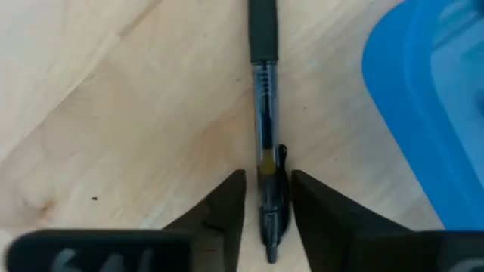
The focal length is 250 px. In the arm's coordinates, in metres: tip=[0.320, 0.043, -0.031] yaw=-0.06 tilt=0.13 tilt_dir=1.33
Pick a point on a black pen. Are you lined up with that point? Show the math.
Black pen: pixel (273, 182)
Where the gripper would land: (266, 177)
Offset right in the picture ≈ 0.001 m
Offset up in the picture ≈ 0.005 m (as if seen from straight overhead; perspective puts the point's pixel below the landing spot)
Picture right, in the arm's axes = (cos(yaw), sin(yaw)) = (cos(-0.06), sin(-0.06)) = (0.998, -0.060)
Picture up, in the arm's axes = (-sin(yaw), cos(yaw)) = (0.060, 0.998)
Move = offset right × picture right + offset up × picture up = 0.001 × (0.998, -0.060) + 0.005 × (0.060, 0.998) = (0.001, 0.005) m
Goal = tip + move = (0.320, 0.043) + (0.001, 0.005) = (0.321, 0.048) m
Length of the move = √(0.001² + 0.005²) = 0.005 m
Lined up (within 0.02 m)? 0.005 < 0.02, so yes
